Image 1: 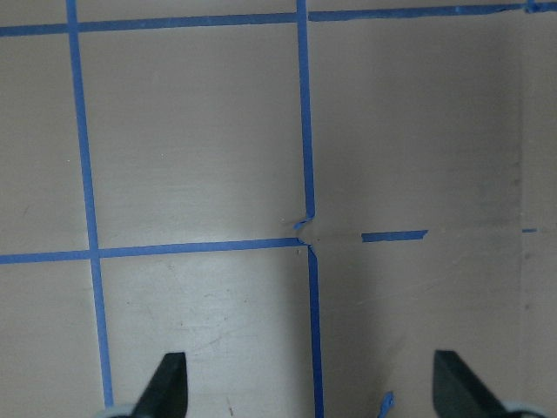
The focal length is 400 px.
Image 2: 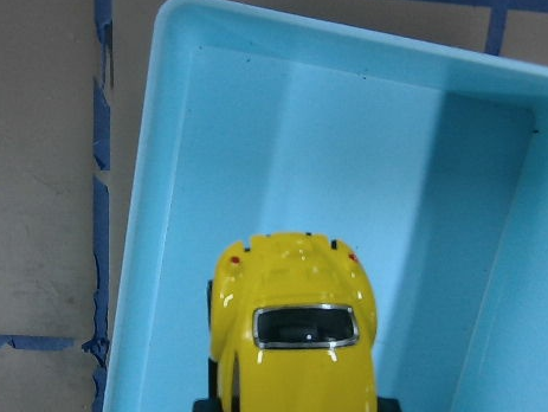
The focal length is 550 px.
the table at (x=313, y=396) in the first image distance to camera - 47.2 cm
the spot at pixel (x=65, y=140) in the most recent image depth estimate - 33.2 cm
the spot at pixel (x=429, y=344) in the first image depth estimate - 46.8 cm
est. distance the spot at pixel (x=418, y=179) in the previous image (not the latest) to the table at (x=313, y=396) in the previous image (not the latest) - 27.8 cm
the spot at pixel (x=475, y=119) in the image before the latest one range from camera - 44.5 cm
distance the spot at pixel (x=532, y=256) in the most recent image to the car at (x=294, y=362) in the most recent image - 26.4 cm
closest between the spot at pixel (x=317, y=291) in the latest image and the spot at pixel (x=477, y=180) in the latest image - the spot at pixel (x=317, y=291) in the latest image
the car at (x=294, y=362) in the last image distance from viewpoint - 13.0 cm
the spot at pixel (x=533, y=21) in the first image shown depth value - 43.6 cm
